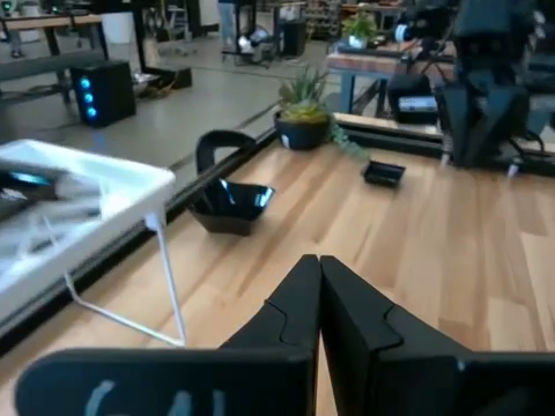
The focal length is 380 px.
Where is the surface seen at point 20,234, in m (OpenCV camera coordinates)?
(-0.133, 0.014, 0.197)

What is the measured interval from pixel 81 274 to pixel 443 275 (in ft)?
1.211

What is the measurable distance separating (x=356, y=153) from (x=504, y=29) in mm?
367

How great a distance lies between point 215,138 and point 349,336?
1.977 feet

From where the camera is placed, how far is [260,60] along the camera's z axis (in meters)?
5.805

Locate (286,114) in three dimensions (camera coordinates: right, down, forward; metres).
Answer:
(0.016, -0.167, 0.677)

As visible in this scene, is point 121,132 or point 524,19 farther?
point 121,132

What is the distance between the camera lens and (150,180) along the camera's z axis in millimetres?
238

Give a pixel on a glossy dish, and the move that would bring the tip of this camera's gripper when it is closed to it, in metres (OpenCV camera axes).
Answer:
[231, 205], offset (-0.074, -0.024, 0.393)

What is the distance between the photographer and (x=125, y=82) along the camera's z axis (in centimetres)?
370.4

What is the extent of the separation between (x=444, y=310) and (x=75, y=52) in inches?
166.61

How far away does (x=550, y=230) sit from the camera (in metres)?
0.474

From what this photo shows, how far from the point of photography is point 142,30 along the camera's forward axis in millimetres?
5016

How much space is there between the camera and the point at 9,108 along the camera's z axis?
148.55 inches

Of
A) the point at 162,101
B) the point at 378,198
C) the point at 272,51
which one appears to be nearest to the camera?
the point at 378,198

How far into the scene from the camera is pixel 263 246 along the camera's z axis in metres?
0.438

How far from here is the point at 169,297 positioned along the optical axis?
14.33 inches

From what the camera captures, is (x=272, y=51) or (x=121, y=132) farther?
(x=272, y=51)
